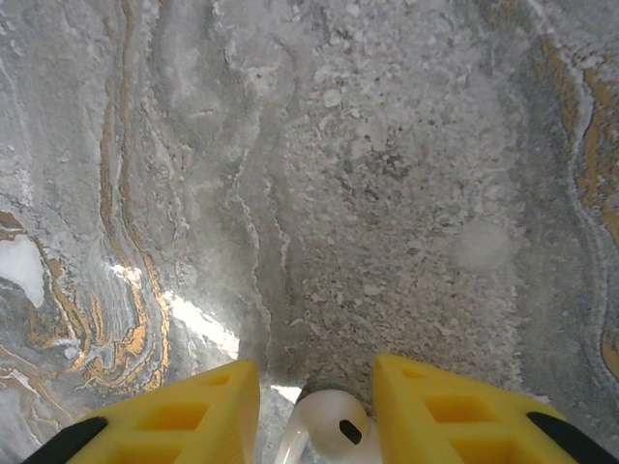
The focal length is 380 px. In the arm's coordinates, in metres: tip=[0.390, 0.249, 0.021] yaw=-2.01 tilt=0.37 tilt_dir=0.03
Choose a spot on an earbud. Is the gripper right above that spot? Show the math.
Earbud: at (334, 427)
Spot straight below the gripper: (317, 368)
Gap right in the picture ~ 0.005 m
Gap up in the picture ~ -0.012 m
Picture right, in the arm's axes = (cos(yaw), sin(yaw)) = (cos(-2.01), sin(-2.01)) = (-0.425, -0.905)
Picture up, in the arm's axes = (-sin(yaw), cos(yaw)) = (0.905, -0.425)
Move = gap right * picture right + gap up * picture up = 0.005 * (-0.425, -0.905) + (-0.012) * (0.905, -0.425) = (-0.013, 0.001) m
Goal = tip + move = (0.390, 0.249) + (-0.013, 0.001) = (0.377, 0.250) m
Distance to move = sqrt((-0.013)**2 + 0.001**2) = 0.013 m
Lined up (within 0.02 m)? 0.013 < 0.02, so yes
